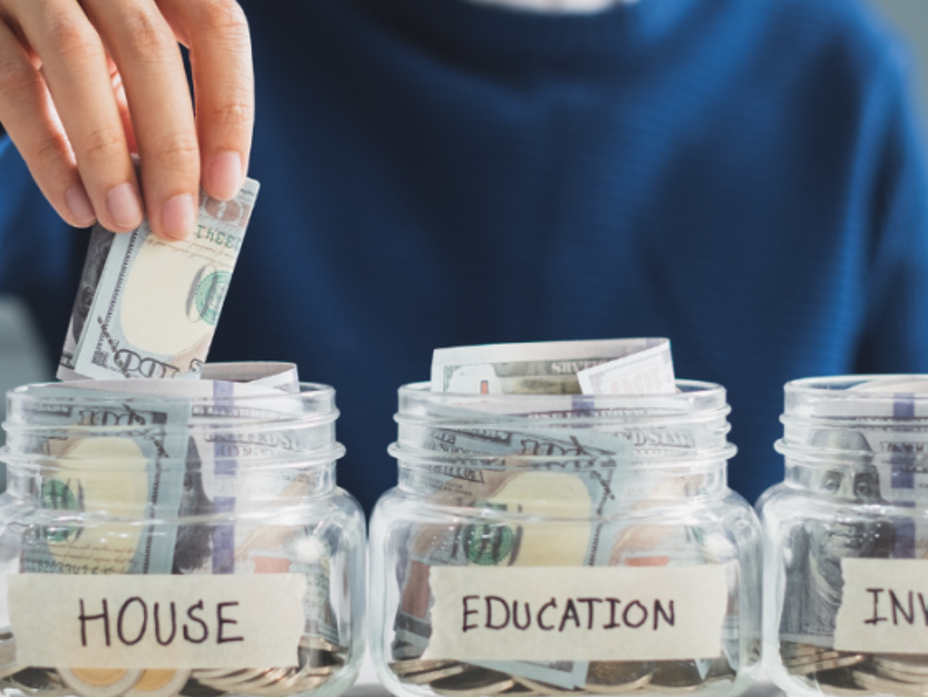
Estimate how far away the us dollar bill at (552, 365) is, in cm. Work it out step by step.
Opposite edges: (431, 365), (672, 365)
True size ≈ 9.7 cm
Apparent size = 672 − 431 = 241 px
Focal length ≈ 1350 px
Distance = focal length × true size / apparent size = 1350 × 9.7 / 241 = 54.3 cm
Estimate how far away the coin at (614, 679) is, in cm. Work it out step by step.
Opposite edges: (586, 677), (651, 677)
True size ≈ 2.3 cm
Apparent size = 651 − 586 = 65 px
Distance = focal length × true size / apparent size = 1350 × 2.3 / 65 = 47.8 cm
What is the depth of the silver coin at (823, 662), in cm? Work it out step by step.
Opposite edges: (781, 661), (865, 657)
True size ≈ 3.0 cm
Apparent size = √((865 − 781)² + (661 − 657)²) = 84 px
Distance = focal length × true size / apparent size = 1350 × 3.0 / 84 = 48.2 cm
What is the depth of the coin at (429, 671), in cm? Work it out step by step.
Opposite edges: (391, 669), (465, 669)
True size ≈ 2.6 cm
Apparent size = 465 − 391 = 74 px
Distance = focal length × true size / apparent size = 1350 × 2.6 / 74 = 47.4 cm
